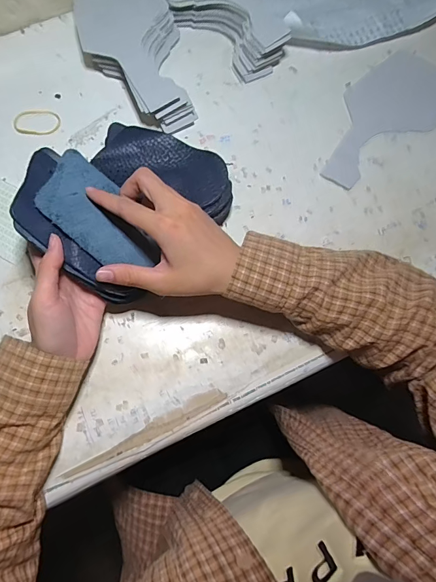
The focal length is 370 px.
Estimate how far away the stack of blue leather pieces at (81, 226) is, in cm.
32.7
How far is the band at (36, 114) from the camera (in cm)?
43.1
